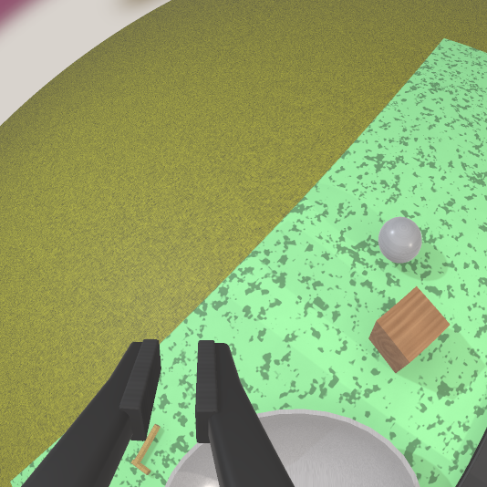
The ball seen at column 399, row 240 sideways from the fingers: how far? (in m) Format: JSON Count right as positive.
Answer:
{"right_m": 0.163}
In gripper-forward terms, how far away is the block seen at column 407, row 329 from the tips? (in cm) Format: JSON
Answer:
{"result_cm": 6.1}
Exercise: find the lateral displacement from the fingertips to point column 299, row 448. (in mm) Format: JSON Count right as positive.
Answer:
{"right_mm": 76}
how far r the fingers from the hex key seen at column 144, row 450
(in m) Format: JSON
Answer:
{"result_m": 0.195}
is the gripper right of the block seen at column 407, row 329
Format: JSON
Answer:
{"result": false}
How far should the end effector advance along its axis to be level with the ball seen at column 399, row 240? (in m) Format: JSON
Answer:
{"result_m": 0.118}
